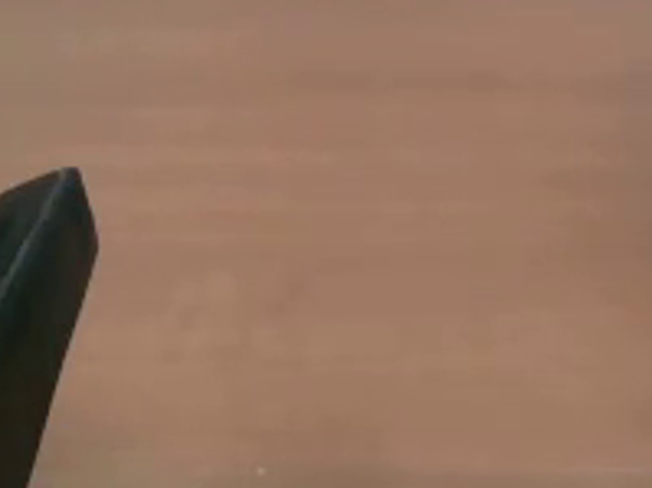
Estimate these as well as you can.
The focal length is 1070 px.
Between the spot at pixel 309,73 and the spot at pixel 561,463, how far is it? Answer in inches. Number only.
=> 11.2
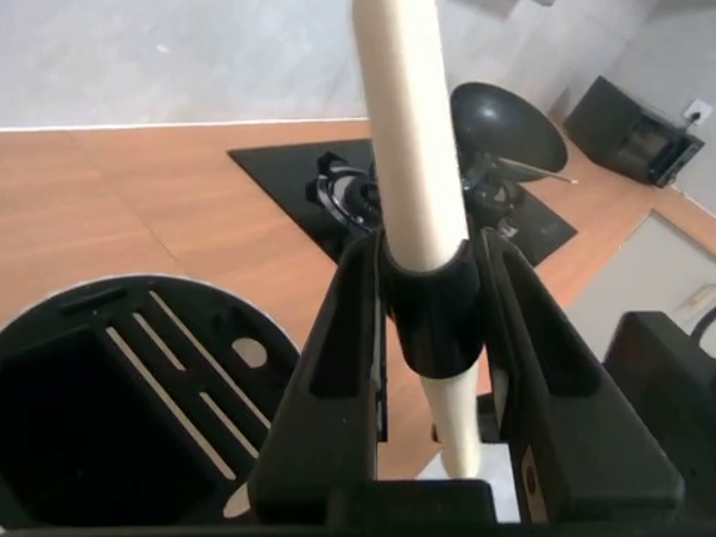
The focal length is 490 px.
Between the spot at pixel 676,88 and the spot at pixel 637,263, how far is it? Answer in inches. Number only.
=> 23.8
